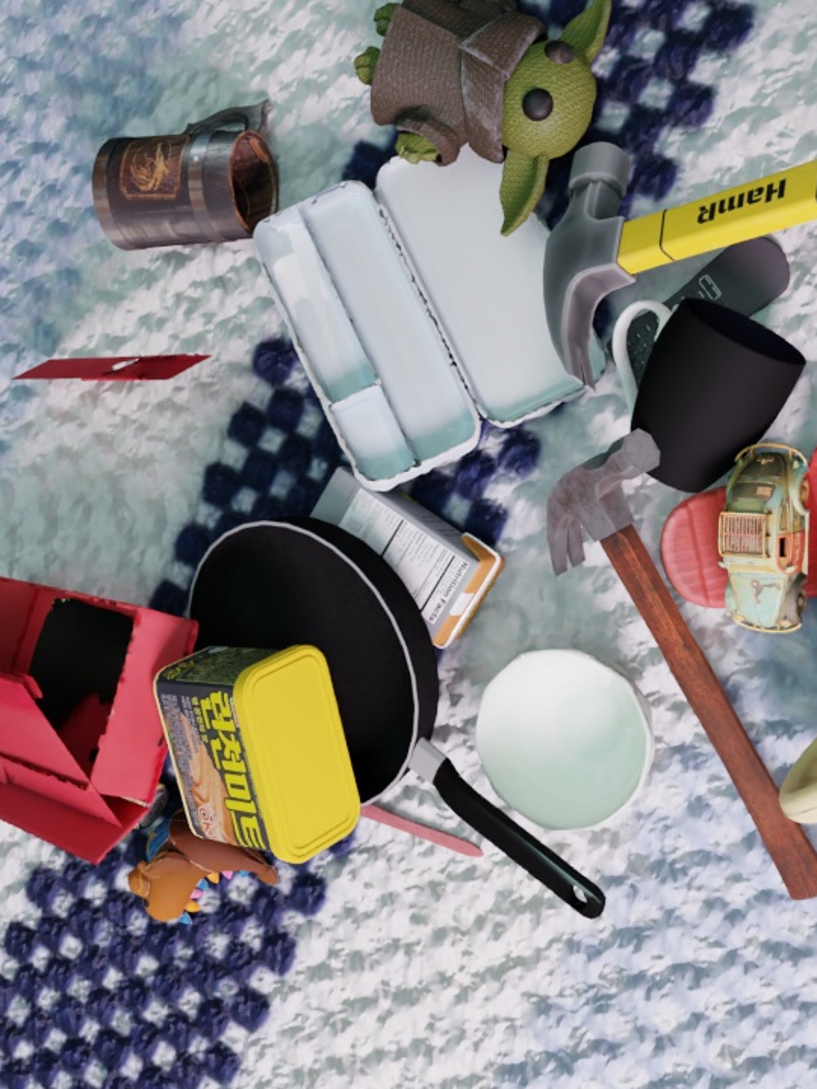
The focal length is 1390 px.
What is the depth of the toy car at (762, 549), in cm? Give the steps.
Opposite edges: (763, 442), (762, 631)
Physical span ≈ 11.0 cm
Span in the image = √((763 − 762)² + (631 − 442)²) = 189 px
Distance = focal length × physical span / span in the image = 1390 × 11.0 / 189 = 80.9 cm
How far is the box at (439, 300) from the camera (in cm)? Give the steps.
Opposite edges: (337, 184), (458, 459)
Physical span ≈ 20.1 cm
Span in the image = √((458 − 337)² + (459 − 184)²) = 300 px
Distance = focal length × physical span / span in the image = 1390 × 20.1 / 300 = 93.1 cm
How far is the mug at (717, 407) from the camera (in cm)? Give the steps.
Opposite edges: (752, 318), (660, 482)
Physical span ≈ 11.6 cm
Span in the image = √((752 − 660)² + (482 − 318)²) = 188 px
Distance = focal length × physical span / span in the image = 1390 × 11.6 / 188 = 85.8 cm
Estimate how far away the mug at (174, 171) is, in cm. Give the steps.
Opposite edges: (92, 191), (278, 167)
Physical span ≈ 13.3 cm
Span in the image = √((278 − 92)² + (191 − 167)²) = 188 px
Distance = focal length × physical span / span in the image = 1390 × 13.3 / 188 = 98.3 cm
